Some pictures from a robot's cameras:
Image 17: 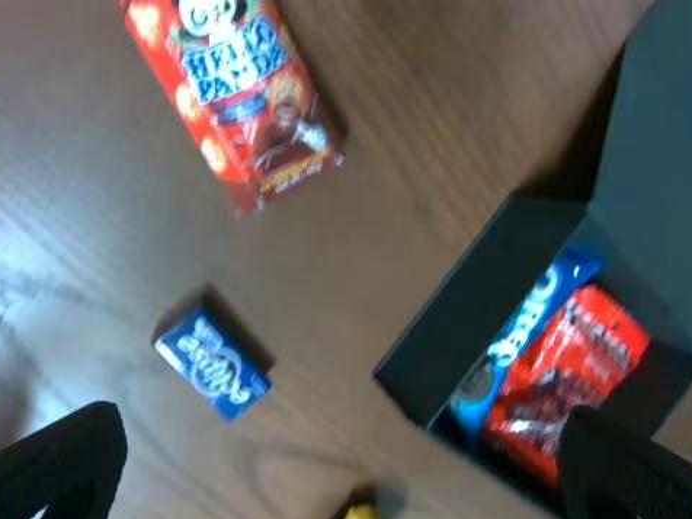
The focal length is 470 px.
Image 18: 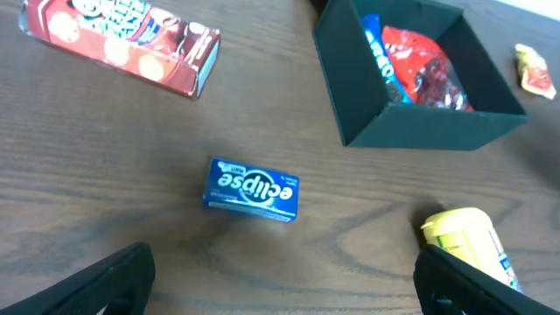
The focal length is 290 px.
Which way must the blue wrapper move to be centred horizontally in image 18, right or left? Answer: left
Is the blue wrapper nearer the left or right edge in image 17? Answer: left
